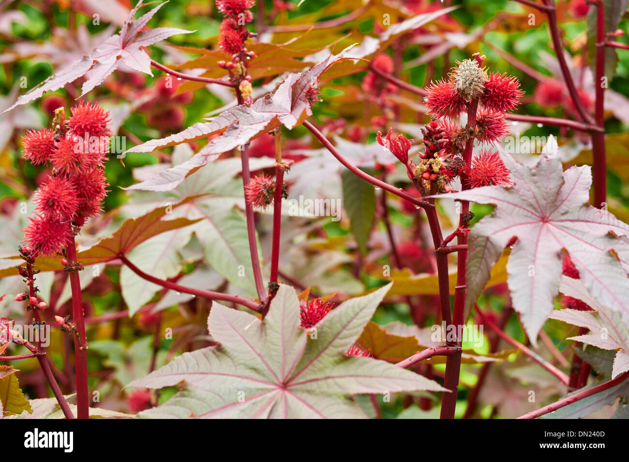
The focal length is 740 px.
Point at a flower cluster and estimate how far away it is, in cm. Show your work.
Location: (67, 175)
Endpoints: (47, 253), (86, 102)
Apparent size = √((86 - 47)² + (253 - 102)²) = 156 px
True size ≈ 9.3 cm
Distance = focal length · true size / apparent size = 740 · 9.3 / 156 = 44.1 cm
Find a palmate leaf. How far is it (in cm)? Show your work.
Location: (280, 365)
Endpoints: (129, 385), (439, 385)
Apparent size = 439 - 129 = 310 px
True size ≈ 17.3 cm
Distance = focal length · true size / apparent size = 740 · 17.3 / 310 = 41.3 cm
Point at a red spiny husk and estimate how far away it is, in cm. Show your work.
Location: (89, 194)
Endpoints: (81, 225), (94, 168)
Apparent size = √((94 - 81)² + (225 - 168)²) = 58 px
True size ≈ 3.5 cm
Distance = focal length · true size / apparent size = 740 · 3.5 / 58 = 44.7 cm
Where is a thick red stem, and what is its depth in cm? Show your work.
Location: (79, 337)
Endpoints: (71, 238), (84, 417)
Apparent size = √((84 - 71)² + (417 - 238)²) = 179 px
True size ≈ 10.6 cm
Distance = focal length · true size / apparent size = 740 · 10.6 / 179 = 43.8 cm
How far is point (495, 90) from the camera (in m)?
0.429
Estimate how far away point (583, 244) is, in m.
0.411
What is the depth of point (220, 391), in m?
0.412
